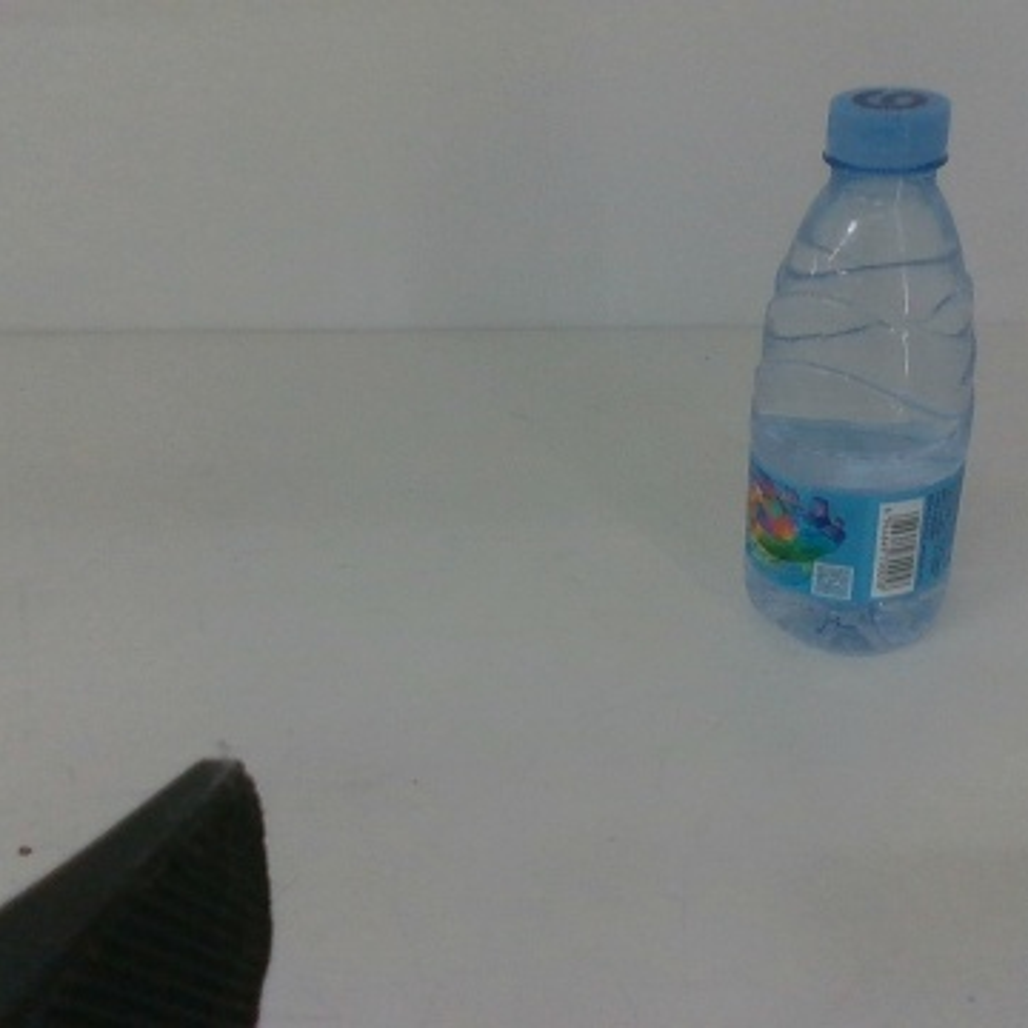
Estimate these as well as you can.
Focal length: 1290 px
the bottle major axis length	16.2cm
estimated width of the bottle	5.9cm
